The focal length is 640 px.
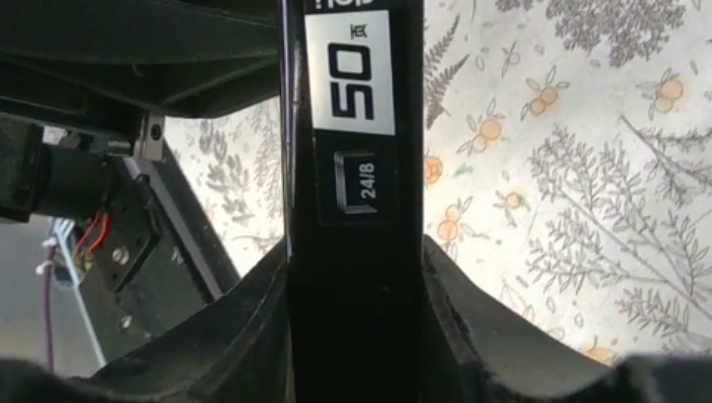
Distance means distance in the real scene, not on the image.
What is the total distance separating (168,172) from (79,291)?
14.6 centimetres

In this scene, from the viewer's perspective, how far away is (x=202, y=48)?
17.4 cm

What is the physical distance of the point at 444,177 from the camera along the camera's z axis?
0.37 metres

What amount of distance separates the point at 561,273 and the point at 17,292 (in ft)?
1.84

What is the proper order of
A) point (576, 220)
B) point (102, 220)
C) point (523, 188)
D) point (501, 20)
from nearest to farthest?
point (576, 220)
point (523, 188)
point (501, 20)
point (102, 220)

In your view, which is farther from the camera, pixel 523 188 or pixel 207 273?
pixel 207 273

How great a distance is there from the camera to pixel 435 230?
1.203 feet

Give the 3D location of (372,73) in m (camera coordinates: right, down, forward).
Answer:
(0.003, -0.022, 0.110)

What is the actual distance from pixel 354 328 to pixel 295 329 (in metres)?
0.01

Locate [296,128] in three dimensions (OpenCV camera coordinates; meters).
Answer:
(-0.010, -0.013, 0.111)

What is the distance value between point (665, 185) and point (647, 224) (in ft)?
0.06

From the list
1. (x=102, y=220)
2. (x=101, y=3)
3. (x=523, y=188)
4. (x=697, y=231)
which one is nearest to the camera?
(x=101, y=3)

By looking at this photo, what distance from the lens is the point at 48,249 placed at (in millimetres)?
625

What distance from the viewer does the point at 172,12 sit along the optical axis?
6.71 inches

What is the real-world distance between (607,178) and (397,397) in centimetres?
22.6

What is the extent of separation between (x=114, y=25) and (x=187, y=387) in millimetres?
125

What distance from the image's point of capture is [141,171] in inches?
21.75

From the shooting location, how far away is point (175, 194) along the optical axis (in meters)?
0.52

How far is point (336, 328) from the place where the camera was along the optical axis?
11.9cm

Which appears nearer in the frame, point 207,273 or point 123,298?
point 207,273

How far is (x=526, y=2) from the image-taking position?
0.35 m

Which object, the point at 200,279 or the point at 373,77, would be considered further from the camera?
the point at 200,279

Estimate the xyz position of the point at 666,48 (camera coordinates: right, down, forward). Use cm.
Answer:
(15.0, -7.4, 30.3)
